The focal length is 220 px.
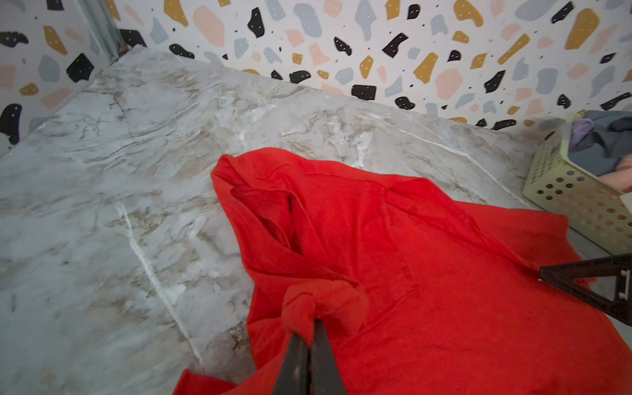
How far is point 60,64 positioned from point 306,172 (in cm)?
46.1

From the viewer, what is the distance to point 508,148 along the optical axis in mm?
486

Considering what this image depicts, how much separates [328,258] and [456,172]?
0.32 meters

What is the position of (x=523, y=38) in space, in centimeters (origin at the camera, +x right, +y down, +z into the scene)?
(38.6, -28.9, 40.6)

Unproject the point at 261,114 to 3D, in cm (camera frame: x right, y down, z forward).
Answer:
(-9.2, -15.6, 40.0)

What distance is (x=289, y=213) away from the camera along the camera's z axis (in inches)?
11.18

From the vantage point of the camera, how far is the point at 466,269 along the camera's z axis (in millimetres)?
298

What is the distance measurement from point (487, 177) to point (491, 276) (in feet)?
0.68

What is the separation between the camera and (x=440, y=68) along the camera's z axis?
0.46m

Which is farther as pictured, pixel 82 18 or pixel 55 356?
pixel 82 18

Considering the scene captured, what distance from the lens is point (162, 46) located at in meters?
0.46

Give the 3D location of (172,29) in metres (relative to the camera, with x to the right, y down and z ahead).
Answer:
(-0.275, -0.325, 0.435)

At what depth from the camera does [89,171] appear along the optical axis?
0.28m

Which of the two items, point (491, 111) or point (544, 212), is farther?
point (491, 111)

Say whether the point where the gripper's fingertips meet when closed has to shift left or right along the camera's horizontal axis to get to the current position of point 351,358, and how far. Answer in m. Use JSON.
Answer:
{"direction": "right", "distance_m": 0.040}

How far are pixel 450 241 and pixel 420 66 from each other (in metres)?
0.35

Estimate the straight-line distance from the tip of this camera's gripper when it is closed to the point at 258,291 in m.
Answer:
0.15

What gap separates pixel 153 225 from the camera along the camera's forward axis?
258mm

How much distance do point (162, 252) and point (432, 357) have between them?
0.31 meters

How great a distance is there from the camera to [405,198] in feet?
1.10

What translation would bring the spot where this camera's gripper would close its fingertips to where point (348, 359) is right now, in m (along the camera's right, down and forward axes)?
(0.036, 0.090, 0.125)

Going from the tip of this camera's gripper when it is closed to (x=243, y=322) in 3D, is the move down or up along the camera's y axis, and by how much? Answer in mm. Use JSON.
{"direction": "down", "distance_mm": 57}

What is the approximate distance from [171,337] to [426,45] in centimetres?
58.0

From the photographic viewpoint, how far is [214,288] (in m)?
0.23

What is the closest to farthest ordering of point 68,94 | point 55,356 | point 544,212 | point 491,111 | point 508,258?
point 55,356 → point 508,258 → point 544,212 → point 68,94 → point 491,111

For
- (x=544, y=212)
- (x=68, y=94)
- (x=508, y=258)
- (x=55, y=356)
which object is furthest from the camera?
(x=68, y=94)

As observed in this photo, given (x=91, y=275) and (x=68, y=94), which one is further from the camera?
(x=68, y=94)
